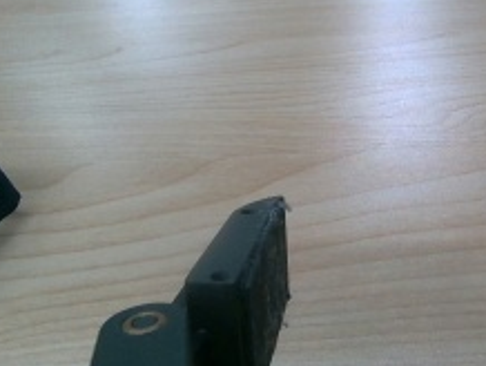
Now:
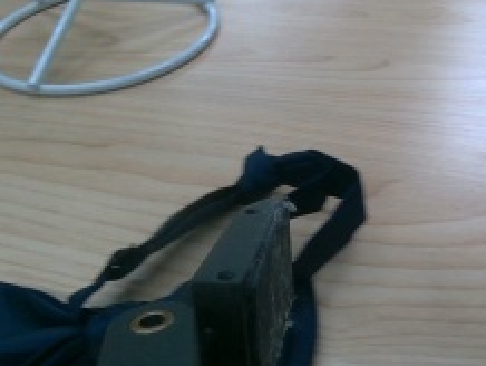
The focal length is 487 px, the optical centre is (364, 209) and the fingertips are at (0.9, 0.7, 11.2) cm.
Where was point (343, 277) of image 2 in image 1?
out of view
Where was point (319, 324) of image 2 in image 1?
out of view
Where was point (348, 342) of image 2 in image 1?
out of view
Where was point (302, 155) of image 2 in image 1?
out of view
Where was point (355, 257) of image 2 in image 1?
[8, 252]
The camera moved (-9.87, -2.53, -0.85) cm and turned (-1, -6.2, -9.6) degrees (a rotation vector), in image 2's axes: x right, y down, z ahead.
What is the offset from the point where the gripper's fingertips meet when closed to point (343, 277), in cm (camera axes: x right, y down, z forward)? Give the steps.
Same point in image 1: out of view, so can't triangulate
Depth ≈ 17.6 cm
Right of the camera = (x - centre x) · depth / focal length = (343 - 364) · 17.6 / 487 = -0.8 cm
Down from the camera = (y - centre y) · depth / focal length = (277 - 209) · 17.6 / 487 = 2.5 cm
Offset = (right, down, depth) - fingertips = (-0.8, 2.5, 17.6) - (0.9, 0.7, 11.2) = (-1.7, 1.8, 6.4) cm
Between the fingers? no
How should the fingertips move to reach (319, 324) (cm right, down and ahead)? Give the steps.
Same point in image 1: out of view, so can't triangulate
Depth ≈ 16.3 cm
Right of the camera = (x - centre x) · depth / focal length = (319 - 364) · 16.3 / 487 = -1.5 cm
Down from the camera = (y - centre y) · depth / focal length = (324 - 209) · 16.3 / 487 = 3.8 cm
Offset = (right, down, depth) - fingertips = (-1.5, 3.8, 16.3) - (0.9, 0.7, 11.2) = (-2.4, 3.1, 5.1) cm
Between the fingers? no
